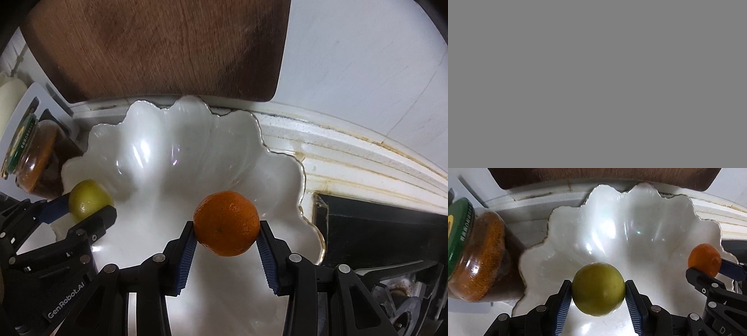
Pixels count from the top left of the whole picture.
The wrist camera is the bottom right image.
**Question:** How broad is the yellow-green lemon near (598, 286)? Tell me briefly.
**Answer:** It's about 4.2 cm across.

**Question:** What's the range from the camera to the yellow-green lemon near (598, 286)? Tell me briefly.
**Answer:** 9.4 cm, roughly.

**Question:** In the actual world, the white scalloped bowl near (621, 231) is how far from the mandarin near (704, 258)? Tell me briefly.
**Answer:** Approximately 11.5 cm.

**Question:** Can you tell how far the mandarin near (704, 258) is from the camera? Tell me briefly.
**Answer:** It's 11.0 cm away.

